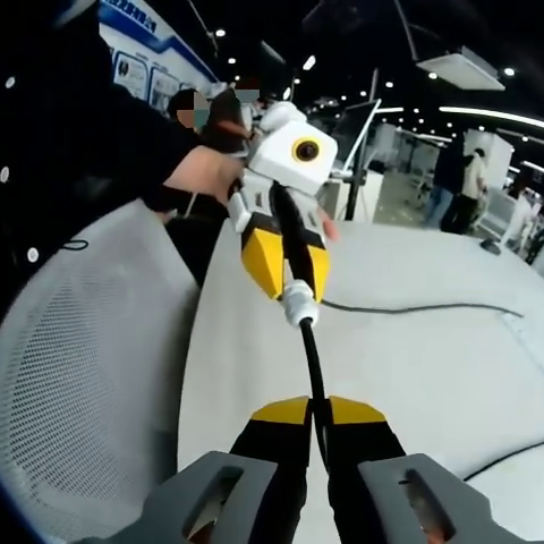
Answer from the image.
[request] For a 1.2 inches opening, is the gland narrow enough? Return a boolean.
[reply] True
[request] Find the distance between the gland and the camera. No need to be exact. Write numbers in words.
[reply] Six inches.
